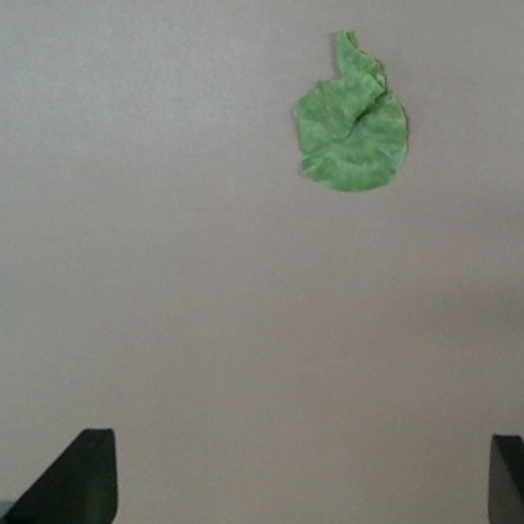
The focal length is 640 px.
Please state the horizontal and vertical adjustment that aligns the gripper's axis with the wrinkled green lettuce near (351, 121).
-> Right: 0.016 metres; up: 0.121 metres.
